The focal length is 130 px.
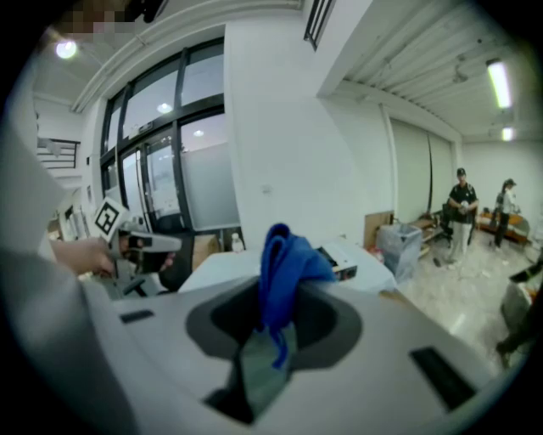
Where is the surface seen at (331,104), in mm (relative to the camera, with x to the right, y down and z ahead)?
(751, -1455, 1314)

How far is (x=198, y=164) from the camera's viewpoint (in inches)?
68.37

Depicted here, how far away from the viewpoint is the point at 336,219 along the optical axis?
1602mm

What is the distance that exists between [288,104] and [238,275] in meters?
1.89

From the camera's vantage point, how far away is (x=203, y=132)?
1.65m

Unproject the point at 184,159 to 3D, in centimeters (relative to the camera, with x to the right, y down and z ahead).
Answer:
(-145.8, -86.3, 171.2)

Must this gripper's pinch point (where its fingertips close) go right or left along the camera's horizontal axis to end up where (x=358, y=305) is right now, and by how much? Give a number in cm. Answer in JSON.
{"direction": "right", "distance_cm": 5.1}

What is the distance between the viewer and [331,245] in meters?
0.75

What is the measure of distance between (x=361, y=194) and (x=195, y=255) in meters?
2.34

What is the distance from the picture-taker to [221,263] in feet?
2.84

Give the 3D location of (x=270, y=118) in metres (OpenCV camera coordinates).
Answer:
(-0.059, -1.150, 1.347)

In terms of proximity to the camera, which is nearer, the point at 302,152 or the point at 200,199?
the point at 302,152

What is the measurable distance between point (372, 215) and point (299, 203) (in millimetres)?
1141

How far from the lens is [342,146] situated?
56.22 inches

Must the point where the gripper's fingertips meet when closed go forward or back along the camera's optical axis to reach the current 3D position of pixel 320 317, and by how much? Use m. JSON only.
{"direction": "back", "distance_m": 0.043}

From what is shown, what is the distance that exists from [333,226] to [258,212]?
3.325ft

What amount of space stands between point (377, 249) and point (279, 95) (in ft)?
8.17

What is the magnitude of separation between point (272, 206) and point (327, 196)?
2.293ft

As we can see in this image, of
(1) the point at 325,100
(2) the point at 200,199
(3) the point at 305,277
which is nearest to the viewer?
(3) the point at 305,277

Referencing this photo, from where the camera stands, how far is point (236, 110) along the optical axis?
51.62 inches

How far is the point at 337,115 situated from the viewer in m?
1.35

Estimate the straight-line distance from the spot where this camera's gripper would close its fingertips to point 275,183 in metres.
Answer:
1.45

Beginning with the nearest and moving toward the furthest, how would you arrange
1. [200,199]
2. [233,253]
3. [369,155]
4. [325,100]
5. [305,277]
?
[305,277], [233,253], [325,100], [369,155], [200,199]

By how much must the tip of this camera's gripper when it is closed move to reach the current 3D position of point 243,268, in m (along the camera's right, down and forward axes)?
(-0.197, 0.313, 0.675)

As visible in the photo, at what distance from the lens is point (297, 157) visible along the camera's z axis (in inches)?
56.89

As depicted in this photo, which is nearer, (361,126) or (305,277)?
(305,277)

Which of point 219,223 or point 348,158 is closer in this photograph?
point 348,158
